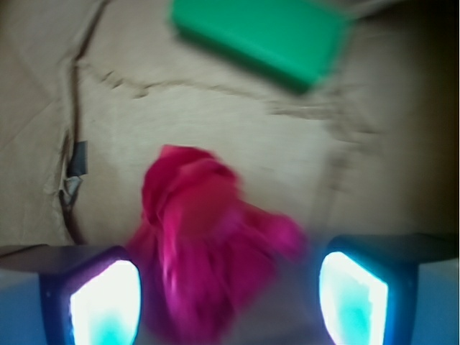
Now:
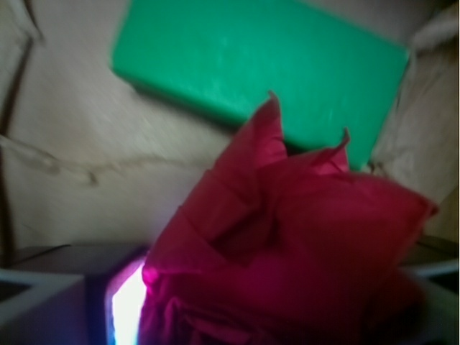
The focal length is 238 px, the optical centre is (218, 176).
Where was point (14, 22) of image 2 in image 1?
out of view
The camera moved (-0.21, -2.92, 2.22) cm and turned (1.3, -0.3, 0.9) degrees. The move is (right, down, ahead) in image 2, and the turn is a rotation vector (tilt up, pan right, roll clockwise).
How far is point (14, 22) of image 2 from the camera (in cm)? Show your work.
Match in image 1: out of view, so can't triangulate
Depth by eye ~ 7.0 cm
